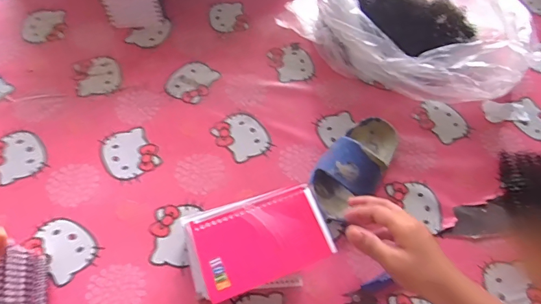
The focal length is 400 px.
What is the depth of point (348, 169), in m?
0.522
